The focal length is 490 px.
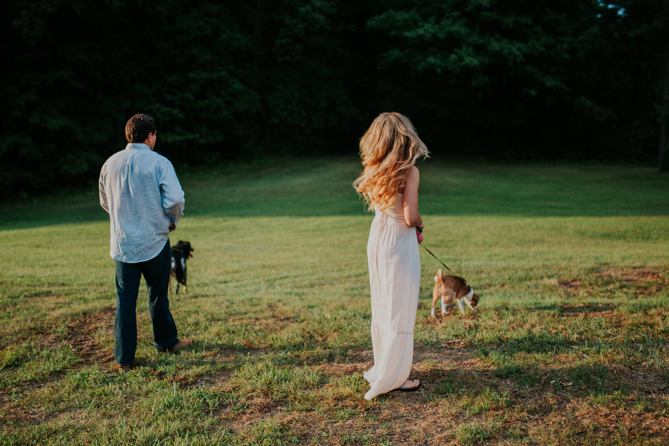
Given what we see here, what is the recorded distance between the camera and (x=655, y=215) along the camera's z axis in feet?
47.0

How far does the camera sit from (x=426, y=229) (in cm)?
1284

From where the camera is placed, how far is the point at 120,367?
4239 millimetres

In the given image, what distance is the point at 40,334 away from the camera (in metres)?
5.16

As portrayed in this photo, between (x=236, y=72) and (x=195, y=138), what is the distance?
4.59 m

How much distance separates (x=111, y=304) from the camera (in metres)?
6.20

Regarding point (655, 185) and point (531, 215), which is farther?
point (655, 185)

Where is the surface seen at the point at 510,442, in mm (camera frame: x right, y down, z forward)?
(1095, 1365, 3122)

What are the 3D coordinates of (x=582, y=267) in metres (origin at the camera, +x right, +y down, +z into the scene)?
(4.07, 0.73, 8.17)

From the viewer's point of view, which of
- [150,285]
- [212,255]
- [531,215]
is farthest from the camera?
[531,215]

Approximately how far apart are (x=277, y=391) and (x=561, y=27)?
2963cm

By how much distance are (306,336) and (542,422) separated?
2.35m

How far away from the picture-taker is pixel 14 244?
11223 mm

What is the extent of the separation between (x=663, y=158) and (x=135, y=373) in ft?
88.3

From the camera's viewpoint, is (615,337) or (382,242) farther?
(615,337)

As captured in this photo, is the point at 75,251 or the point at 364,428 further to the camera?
the point at 75,251

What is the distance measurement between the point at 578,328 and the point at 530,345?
702 millimetres

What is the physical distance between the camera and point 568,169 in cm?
2602

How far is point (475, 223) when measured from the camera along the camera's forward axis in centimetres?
1352

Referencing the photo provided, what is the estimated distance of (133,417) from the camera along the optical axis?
344 centimetres

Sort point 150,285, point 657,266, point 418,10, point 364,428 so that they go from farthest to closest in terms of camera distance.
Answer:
point 418,10 → point 657,266 → point 150,285 → point 364,428

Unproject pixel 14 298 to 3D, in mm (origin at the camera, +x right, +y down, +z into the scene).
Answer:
(-4253, 997, 6486)

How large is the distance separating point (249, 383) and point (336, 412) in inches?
31.3
